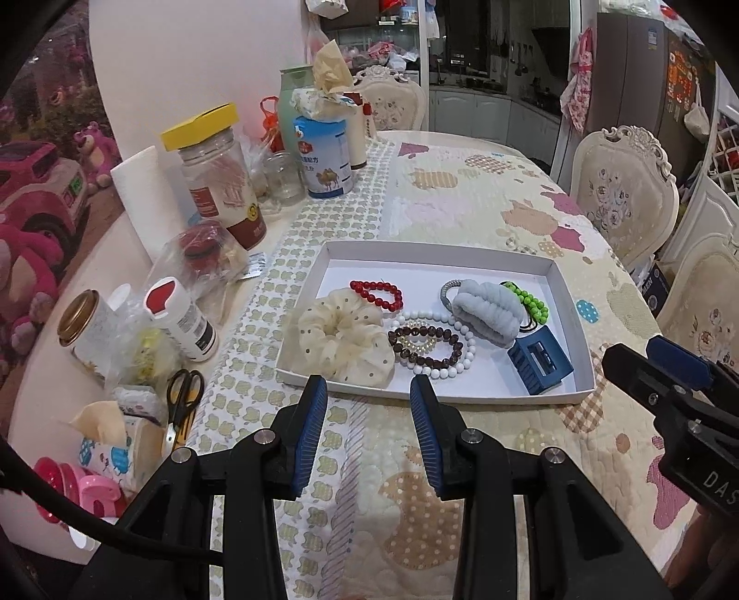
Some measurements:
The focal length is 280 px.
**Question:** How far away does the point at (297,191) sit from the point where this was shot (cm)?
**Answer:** about 55.1 cm

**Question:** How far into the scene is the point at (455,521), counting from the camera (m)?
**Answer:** about 0.191 m

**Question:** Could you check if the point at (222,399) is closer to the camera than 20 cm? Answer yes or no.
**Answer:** no

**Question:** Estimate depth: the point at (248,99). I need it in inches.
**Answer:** about 23.0 in

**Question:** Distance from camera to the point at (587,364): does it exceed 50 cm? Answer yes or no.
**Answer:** no

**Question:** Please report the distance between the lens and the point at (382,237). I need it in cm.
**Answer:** about 44.5 cm

